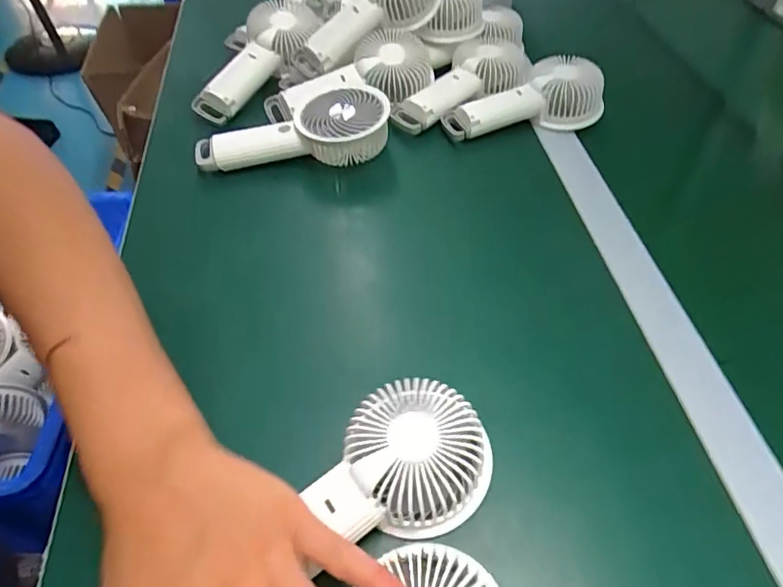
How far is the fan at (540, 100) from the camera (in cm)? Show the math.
Endpoints: (440, 120), (604, 106)
True span: about 17.8 cm
Span in the image = sqrt((604 - 440)^2 + (120 - 106)^2) = 165 px
Focal length: about 520 px
Depth = focal length * true span / span in the image = 520 * 17.8 / 165 = 56.1 cm
